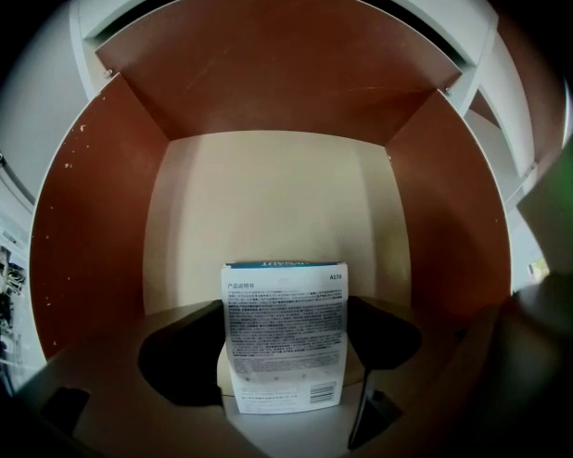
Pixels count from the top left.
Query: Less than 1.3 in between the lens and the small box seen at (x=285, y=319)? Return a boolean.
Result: False
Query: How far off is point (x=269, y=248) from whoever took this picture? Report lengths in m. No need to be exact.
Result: 0.11 m from the camera.
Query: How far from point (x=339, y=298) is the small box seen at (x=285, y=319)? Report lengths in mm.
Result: My estimate is 39 mm.
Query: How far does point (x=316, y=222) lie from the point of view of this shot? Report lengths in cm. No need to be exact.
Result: About 11 cm.
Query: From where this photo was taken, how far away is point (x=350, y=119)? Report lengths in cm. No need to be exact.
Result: It's about 11 cm away.
